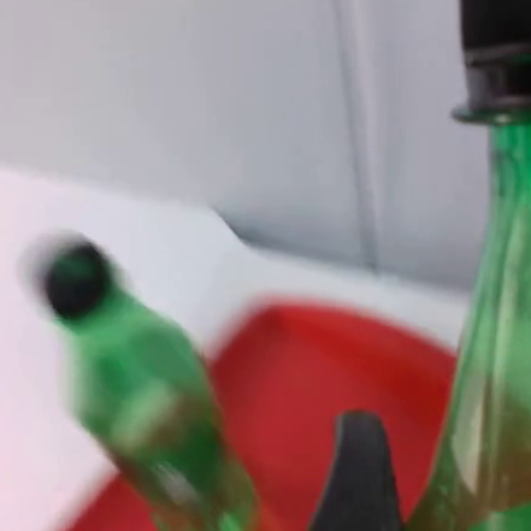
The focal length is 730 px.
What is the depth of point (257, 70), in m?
0.469
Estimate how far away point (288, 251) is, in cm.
59.9
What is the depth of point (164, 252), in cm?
58.9
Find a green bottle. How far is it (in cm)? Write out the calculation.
Position in the image: (145, 401)
Endpoints: (78, 418), (203, 368)
Apparent size = √((203 - 78)² + (418 - 368)²) = 135 px
True size ≈ 5.7 cm
Distance from the camera = focal length × true size / apparent size = 730 × 5.7 / 135 = 30.8 cm
